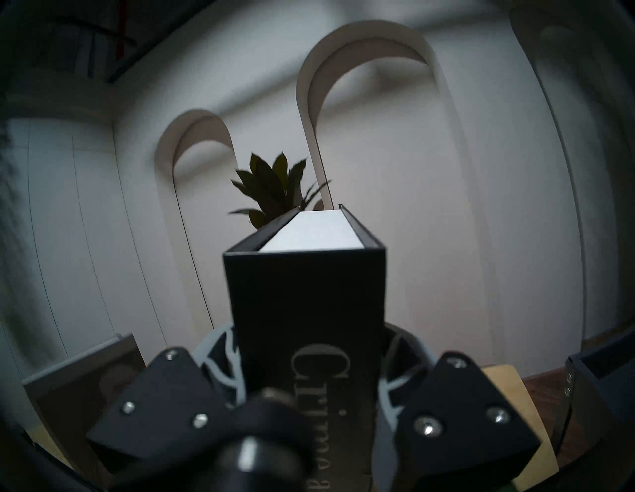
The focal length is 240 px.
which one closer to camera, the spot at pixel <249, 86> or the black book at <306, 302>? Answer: The black book at <306, 302> is closest.
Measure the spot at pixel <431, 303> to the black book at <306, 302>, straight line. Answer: The distance is about 1.58 m.
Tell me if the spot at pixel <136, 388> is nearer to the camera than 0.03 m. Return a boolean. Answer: false
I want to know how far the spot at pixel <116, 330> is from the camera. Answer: 1.62 m or so.
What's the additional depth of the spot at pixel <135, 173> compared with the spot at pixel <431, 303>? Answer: About 0.40 m further away.
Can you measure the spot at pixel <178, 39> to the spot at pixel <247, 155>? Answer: It comes to 1.26 m.
